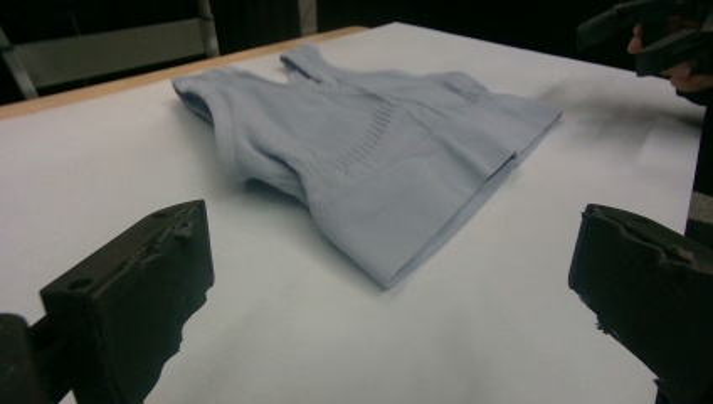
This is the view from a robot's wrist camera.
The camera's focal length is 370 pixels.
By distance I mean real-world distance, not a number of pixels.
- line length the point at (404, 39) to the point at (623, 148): 41 centimetres
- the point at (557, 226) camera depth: 24 centimetres
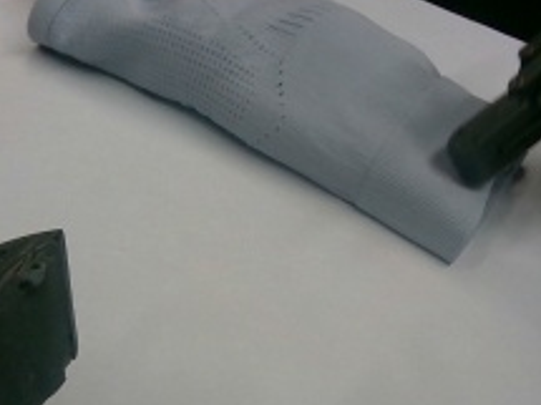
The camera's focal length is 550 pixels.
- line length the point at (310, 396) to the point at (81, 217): 12 centimetres
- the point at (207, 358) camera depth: 19 centimetres
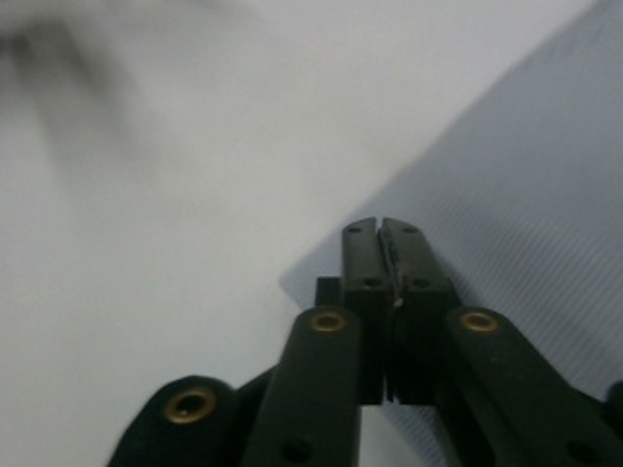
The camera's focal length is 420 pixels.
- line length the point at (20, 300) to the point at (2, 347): 2 centimetres
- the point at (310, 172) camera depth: 18 centimetres
